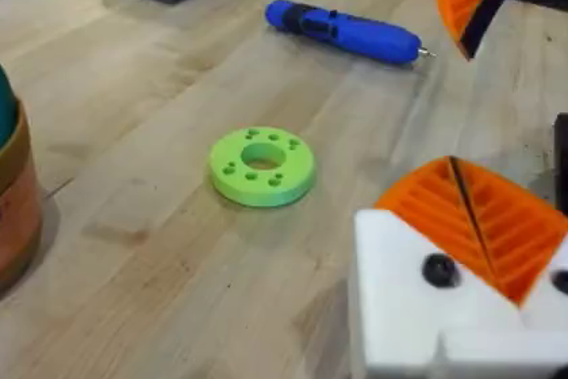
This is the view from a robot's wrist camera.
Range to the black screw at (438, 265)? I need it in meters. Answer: About 0.110m.
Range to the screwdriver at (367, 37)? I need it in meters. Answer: About 0.600m.
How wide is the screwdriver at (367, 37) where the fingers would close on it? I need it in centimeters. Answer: About 4.1cm.
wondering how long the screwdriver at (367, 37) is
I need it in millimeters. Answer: About 222mm.
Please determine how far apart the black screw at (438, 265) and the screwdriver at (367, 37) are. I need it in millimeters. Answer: About 519mm.
